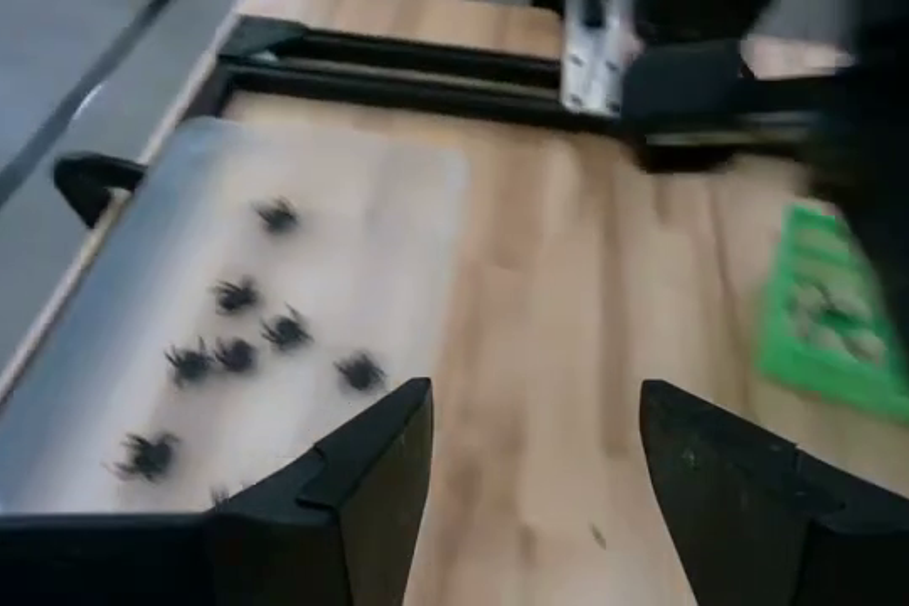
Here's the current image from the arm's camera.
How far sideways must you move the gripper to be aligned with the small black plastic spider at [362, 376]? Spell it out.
Nine centimetres left.
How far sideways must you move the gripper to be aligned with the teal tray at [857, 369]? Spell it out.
Twenty centimetres right.
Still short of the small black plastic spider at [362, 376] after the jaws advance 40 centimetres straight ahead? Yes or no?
No.
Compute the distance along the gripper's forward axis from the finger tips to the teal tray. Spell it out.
Eighteen centimetres.
